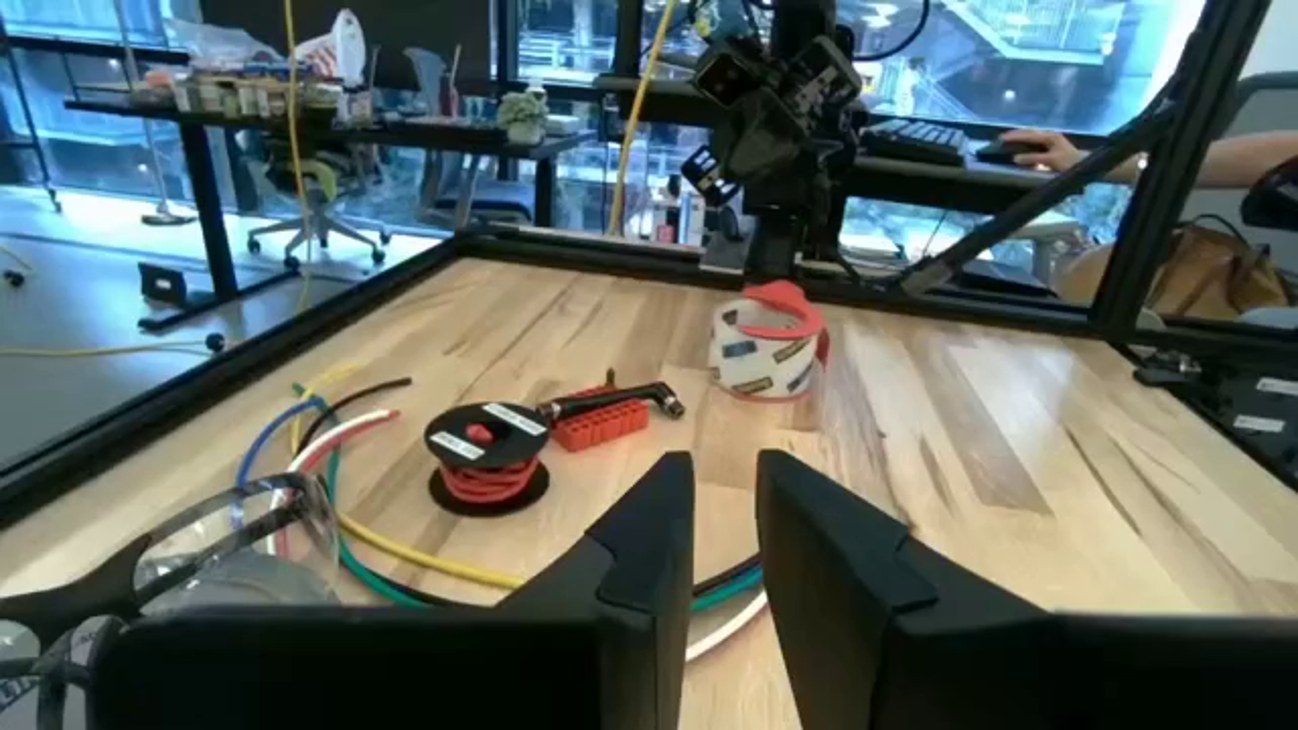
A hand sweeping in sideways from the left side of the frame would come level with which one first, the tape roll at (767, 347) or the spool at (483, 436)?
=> The spool
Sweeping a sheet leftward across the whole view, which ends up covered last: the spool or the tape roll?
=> The spool
